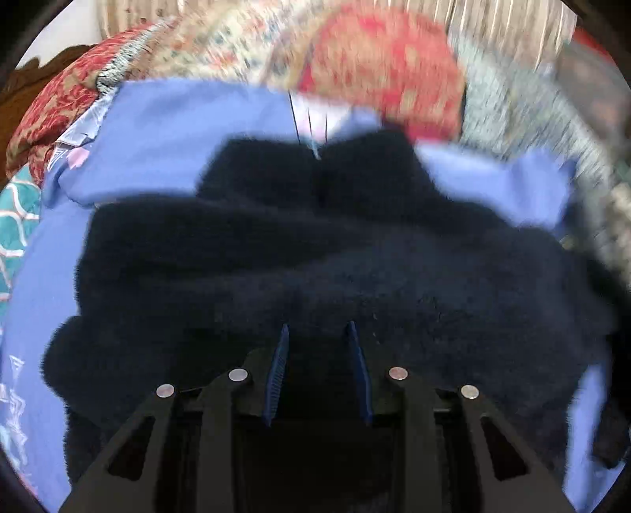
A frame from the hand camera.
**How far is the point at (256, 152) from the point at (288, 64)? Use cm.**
19 centimeters

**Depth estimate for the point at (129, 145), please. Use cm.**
26 centimeters

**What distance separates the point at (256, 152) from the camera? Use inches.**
8 inches

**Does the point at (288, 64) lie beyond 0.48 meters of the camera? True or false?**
False

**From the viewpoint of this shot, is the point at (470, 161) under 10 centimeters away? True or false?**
False

